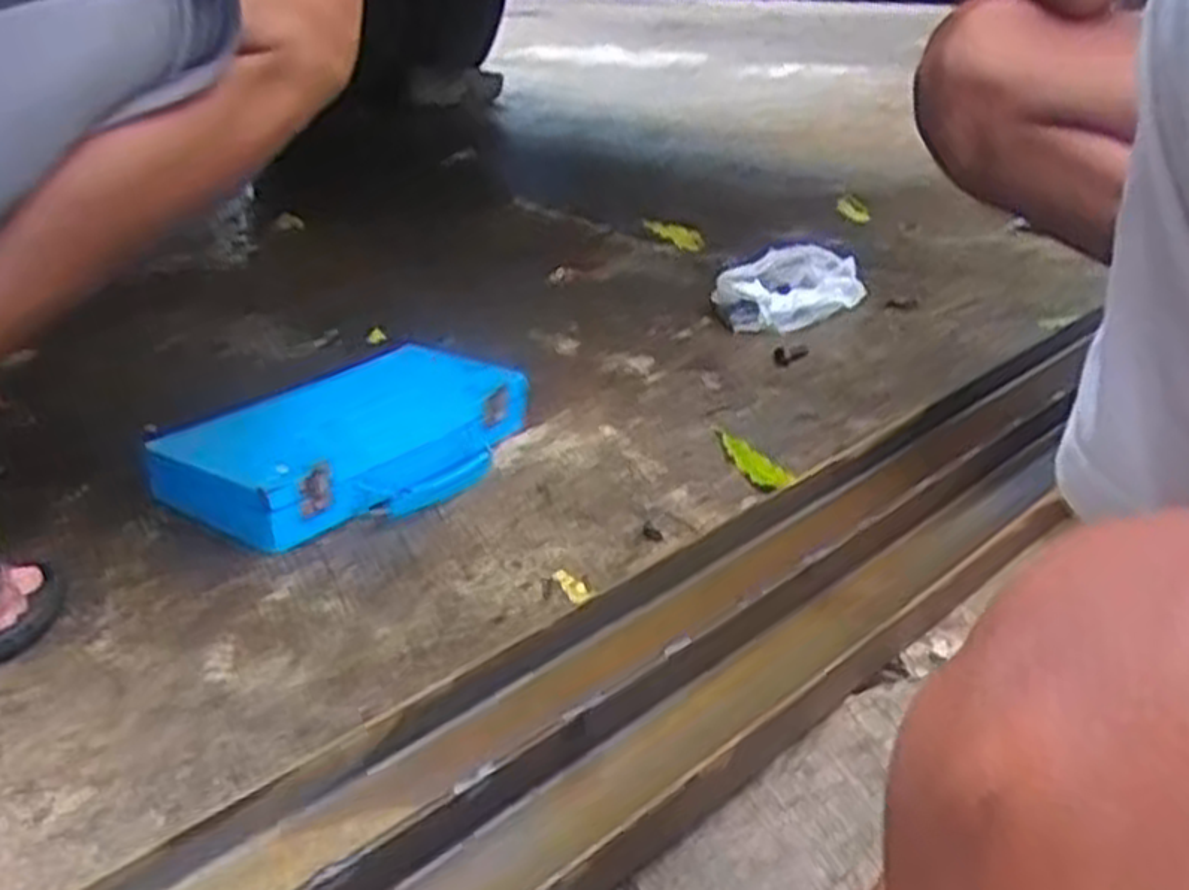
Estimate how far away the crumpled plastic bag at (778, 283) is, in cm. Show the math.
Opposite edges: (717, 314), (855, 258)
Actual span: about 18.6 cm
Apparent span = sqrt((855 - 717)^2 + (314 - 258)^2) = 149 px
Focal length: about 1150 px
Depth = focal length * actual span / apparent span = 1150 * 18.6 / 149 = 143.6 cm
